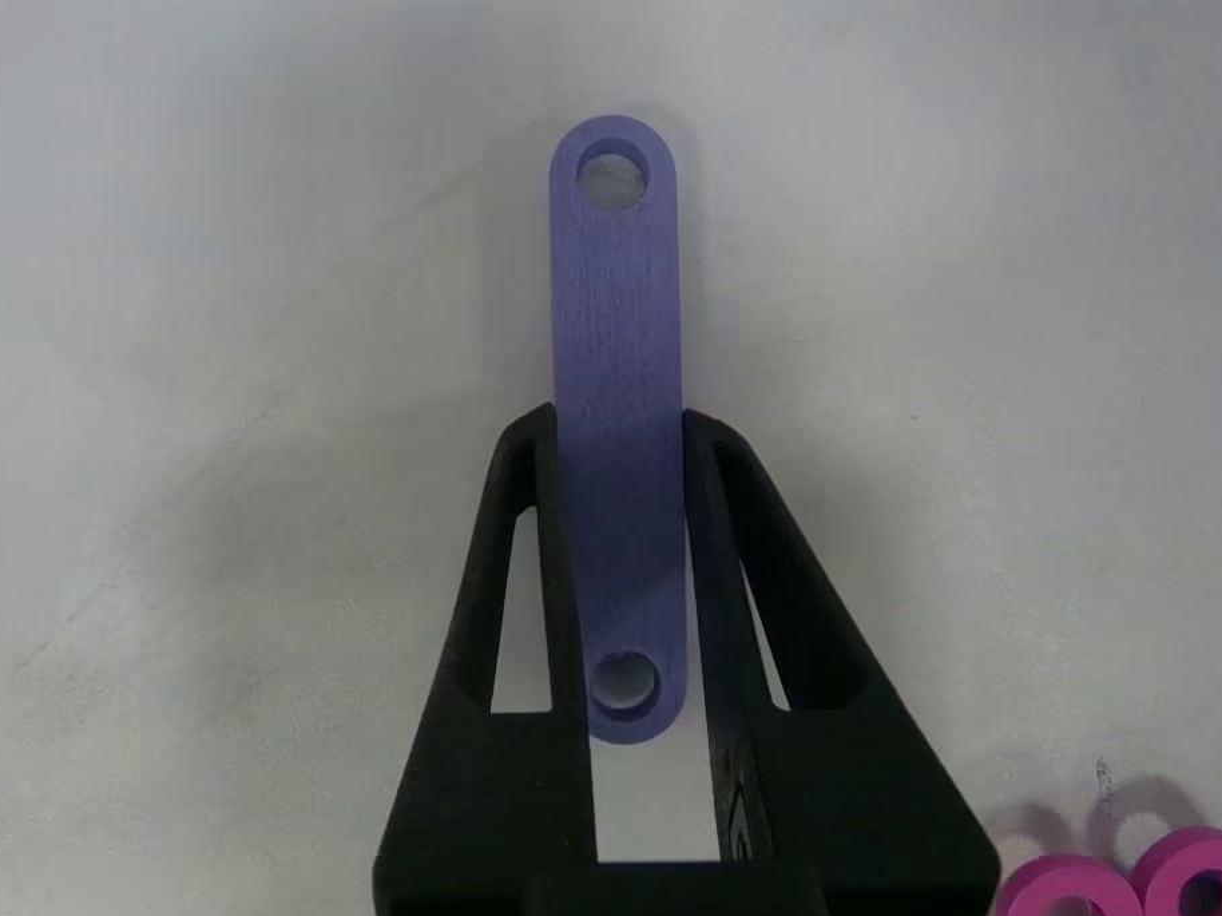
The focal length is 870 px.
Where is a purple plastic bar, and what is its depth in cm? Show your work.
Position in the image: (613, 245)
Opposite edges: (611, 116), (626, 742)
Size in pixels = √((626 − 611)² + (742 − 116)²) = 626 px
Actual size ≈ 8.9 cm
Depth = focal length × actual size ÷ size in pixels = 870 × 8.9 ÷ 626 = 12.4 cm
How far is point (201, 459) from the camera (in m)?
0.130
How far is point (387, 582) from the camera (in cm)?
13.0
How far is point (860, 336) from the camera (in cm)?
13.1
